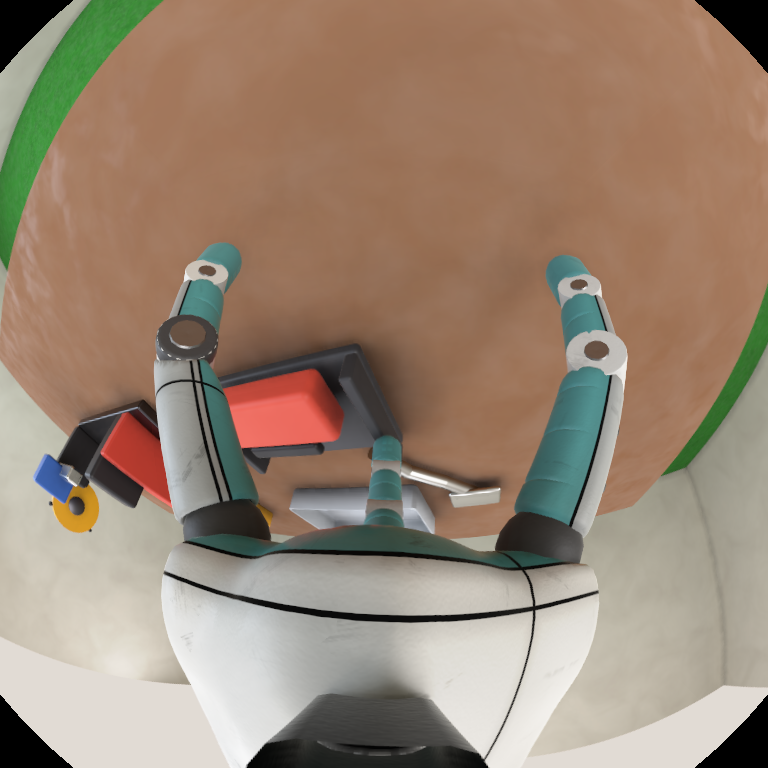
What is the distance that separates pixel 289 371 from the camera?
0.609 ft

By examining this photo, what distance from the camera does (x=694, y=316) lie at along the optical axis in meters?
0.12

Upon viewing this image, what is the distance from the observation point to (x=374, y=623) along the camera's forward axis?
21 mm

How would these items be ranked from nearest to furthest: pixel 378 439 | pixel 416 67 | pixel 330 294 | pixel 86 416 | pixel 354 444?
pixel 416 67 < pixel 330 294 < pixel 378 439 < pixel 354 444 < pixel 86 416

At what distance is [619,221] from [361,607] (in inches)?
6.98

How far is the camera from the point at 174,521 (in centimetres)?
229.9

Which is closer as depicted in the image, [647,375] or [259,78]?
[259,78]

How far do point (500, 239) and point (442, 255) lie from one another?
30 mm

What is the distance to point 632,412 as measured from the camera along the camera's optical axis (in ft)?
0.65

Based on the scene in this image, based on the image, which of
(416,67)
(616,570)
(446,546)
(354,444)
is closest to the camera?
(446,546)

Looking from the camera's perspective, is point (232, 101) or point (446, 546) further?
point (232, 101)

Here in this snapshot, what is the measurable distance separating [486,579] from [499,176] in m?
0.14

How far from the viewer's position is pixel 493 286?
141 mm

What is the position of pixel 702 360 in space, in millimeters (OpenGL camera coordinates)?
(269, 20, -147)

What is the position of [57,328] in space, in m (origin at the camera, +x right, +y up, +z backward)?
(-0.365, 0.062, -0.182)

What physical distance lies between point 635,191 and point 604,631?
2925 mm

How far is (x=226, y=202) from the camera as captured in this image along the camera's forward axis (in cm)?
11.6

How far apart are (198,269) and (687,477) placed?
12.112 feet

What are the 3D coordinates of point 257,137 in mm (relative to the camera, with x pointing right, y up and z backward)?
(-57, 111, -93)

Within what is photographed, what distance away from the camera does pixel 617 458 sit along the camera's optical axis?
254 mm

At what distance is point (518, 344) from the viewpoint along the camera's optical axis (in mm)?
166

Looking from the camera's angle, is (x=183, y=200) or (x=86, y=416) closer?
(x=183, y=200)

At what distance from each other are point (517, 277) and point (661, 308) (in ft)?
0.36
